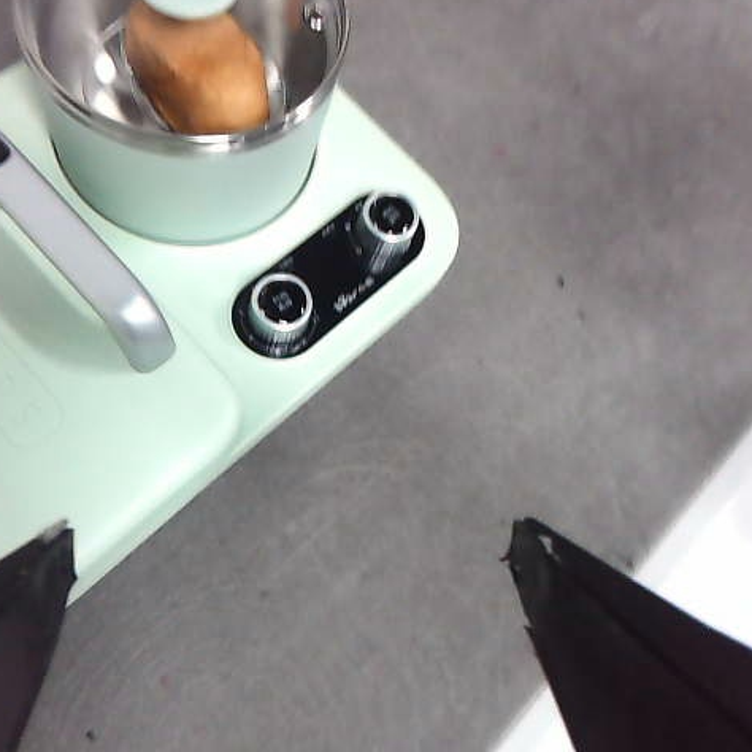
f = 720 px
lateral correction for the tan-brown potato @ (199, 75) = Left
the tan-brown potato @ (199, 75) along-axis offset from the jaw tips = 26.1 centimetres
EE vertical move in image to aim at the tan-brown potato @ (199, 75) = Up
